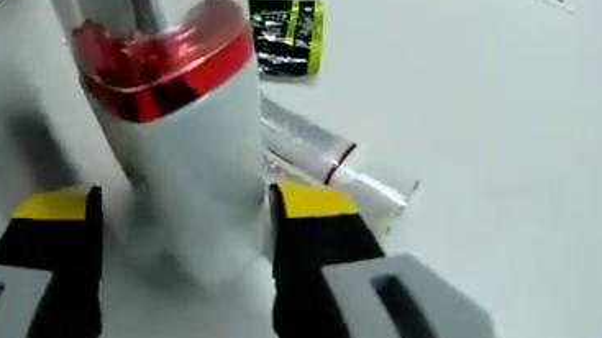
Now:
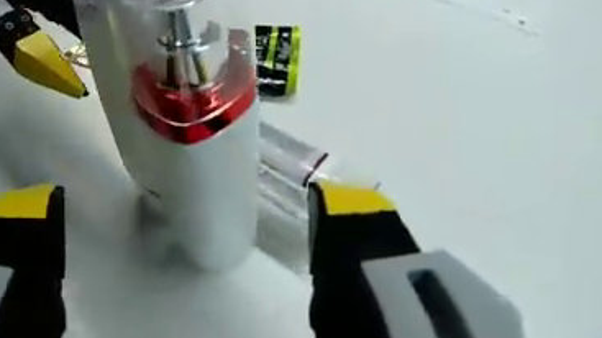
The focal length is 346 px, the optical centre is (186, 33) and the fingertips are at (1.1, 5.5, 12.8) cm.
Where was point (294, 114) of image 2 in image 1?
[316, 96]
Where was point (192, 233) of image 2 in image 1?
[180, 236]
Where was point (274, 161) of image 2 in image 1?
[288, 152]
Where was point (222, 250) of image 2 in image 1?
[218, 261]
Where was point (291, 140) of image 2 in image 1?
[313, 127]
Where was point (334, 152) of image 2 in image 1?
[363, 142]
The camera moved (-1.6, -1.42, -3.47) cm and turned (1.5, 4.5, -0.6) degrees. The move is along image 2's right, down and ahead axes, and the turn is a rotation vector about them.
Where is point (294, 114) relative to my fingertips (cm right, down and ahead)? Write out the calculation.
Same point in image 1: (316, 96)
Lens distortion: small
Without the rotation = (316, 96) rotated by (-1.5, -4.5, 0.6) degrees = (286, 105)
Shift in y = 105 - 114 = -9 px, too small to triangulate
Depth by eye ~ 26.5 cm
Right of the camera ~ 8.7 cm
Down from the camera ~ 6.5 cm
From the fingertips = (right, down, depth) - fingertips = (8.7, 6.5, 26.5) - (1.1, 5.5, 12.8) = (7.6, 1.0, 13.7) cm
Would closing now pinch that exact spot? no
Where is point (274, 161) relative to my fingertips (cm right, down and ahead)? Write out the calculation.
Same point in image 1: (288, 152)
Lens distortion: too large to triangulate
Depth by eye ~ 19.6 cm
Right of the camera ~ 5.4 cm
Down from the camera ~ 7.8 cm
From the fingertips = (right, down, depth) - fingertips = (5.4, 7.8, 19.6) - (1.1, 5.5, 12.8) = (4.3, 2.3, 6.8) cm
Would closing now pinch that exact spot? no
